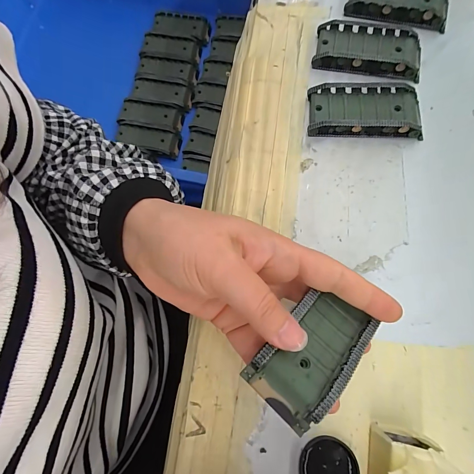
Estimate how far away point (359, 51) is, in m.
0.274
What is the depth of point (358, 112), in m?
0.253
